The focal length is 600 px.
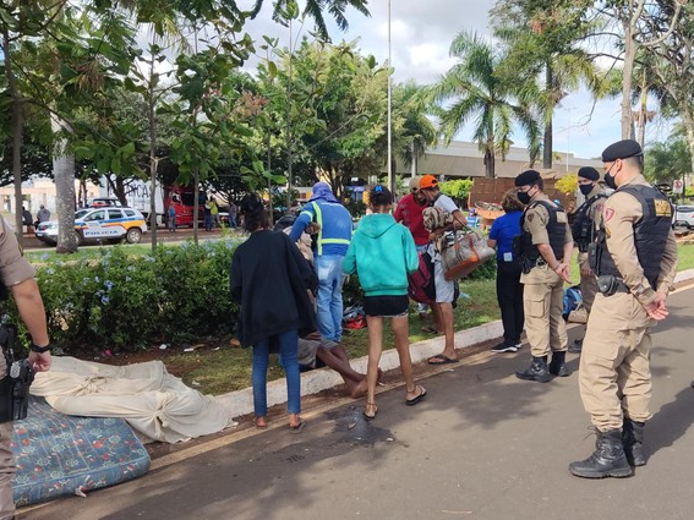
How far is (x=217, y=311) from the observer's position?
21.0ft

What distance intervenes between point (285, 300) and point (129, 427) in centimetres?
131

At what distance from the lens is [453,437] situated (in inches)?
164

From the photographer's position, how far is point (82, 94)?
490cm

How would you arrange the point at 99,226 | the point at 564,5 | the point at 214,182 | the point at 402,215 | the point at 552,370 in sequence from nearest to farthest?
1. the point at 552,370
2. the point at 402,215
3. the point at 564,5
4. the point at 99,226
5. the point at 214,182

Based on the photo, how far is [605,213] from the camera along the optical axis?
356 centimetres

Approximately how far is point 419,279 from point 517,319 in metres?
1.12

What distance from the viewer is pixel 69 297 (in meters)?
5.33

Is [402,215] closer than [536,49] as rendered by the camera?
Yes

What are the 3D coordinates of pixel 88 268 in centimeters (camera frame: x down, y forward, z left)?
(8, 573, 239)

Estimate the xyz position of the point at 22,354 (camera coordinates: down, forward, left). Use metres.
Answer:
(0.77, 5.08, 2.65)

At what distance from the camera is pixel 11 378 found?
280cm

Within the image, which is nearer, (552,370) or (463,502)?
(463,502)

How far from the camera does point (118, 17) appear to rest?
5054 mm

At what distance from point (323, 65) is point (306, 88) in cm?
57

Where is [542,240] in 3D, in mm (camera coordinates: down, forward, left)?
(-169, 5106, -1687)

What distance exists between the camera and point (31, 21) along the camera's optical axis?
4.69 meters

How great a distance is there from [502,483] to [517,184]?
2952 mm

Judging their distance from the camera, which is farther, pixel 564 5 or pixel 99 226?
pixel 99 226

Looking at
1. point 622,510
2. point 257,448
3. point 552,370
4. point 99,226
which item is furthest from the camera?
point 99,226

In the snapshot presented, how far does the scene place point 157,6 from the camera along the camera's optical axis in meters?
5.29

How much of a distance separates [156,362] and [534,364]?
3.27m

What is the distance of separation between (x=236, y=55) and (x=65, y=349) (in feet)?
10.4
